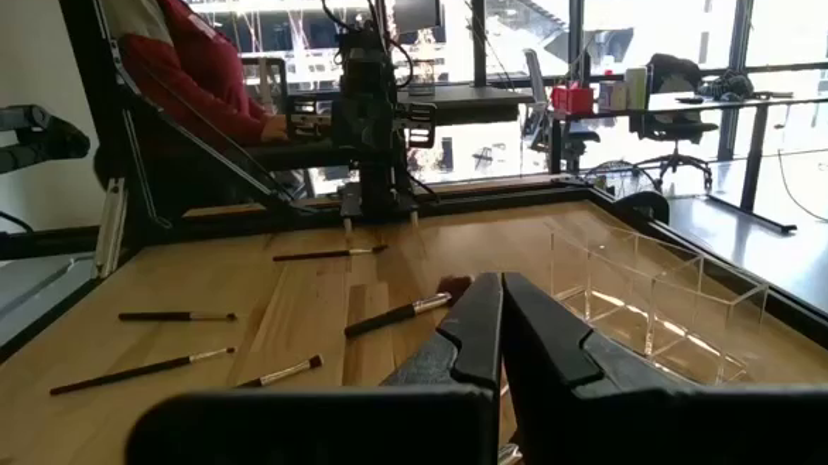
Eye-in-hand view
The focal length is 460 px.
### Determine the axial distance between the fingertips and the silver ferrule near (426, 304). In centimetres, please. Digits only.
32.1

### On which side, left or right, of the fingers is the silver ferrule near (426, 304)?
left

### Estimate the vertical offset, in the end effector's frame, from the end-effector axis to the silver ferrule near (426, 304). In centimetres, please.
down: 20.5

